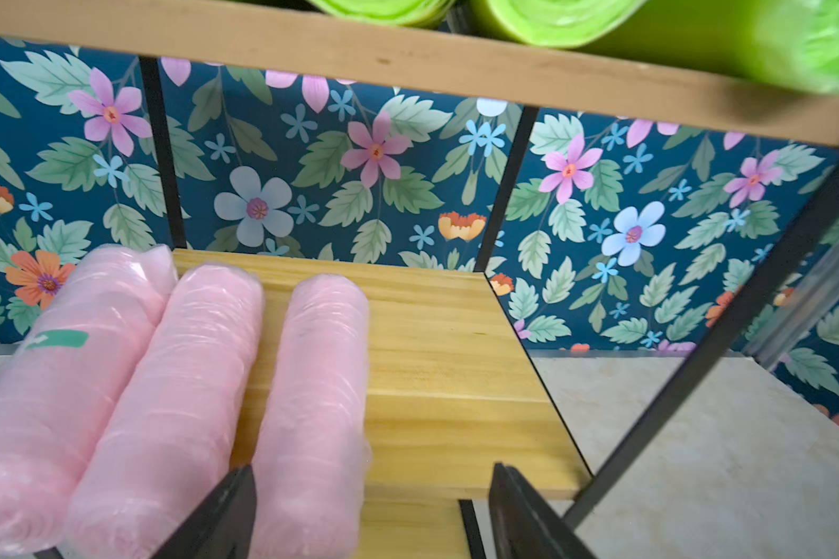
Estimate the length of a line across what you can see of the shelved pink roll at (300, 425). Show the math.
True span ≈ 4.2 cm
Opposite edges: (261, 424), (363, 427)
Apparent span = √((363 − 261)² + (427 − 424)²) = 102 px
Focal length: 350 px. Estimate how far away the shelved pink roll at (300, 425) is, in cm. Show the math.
Depth = focal length × true span ÷ apparent span = 350 × 4.2 ÷ 102 = 14.4 cm
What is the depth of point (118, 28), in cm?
7.7
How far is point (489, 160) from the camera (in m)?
0.414
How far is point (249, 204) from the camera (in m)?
0.403
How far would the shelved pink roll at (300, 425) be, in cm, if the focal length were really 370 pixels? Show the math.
Depth = focal length × true span ÷ apparent span = 370 × 4.2 ÷ 102 = 15.2 cm
